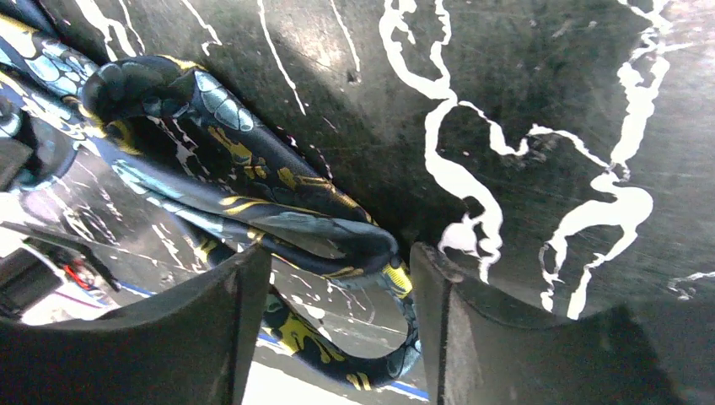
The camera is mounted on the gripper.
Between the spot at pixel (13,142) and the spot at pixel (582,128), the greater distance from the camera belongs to the spot at pixel (13,142).
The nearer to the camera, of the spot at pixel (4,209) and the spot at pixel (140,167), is the spot at pixel (140,167).
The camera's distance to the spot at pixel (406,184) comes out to 0.13 m.
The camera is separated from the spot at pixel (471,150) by 0.11 m.
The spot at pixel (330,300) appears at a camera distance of 0.21 m.
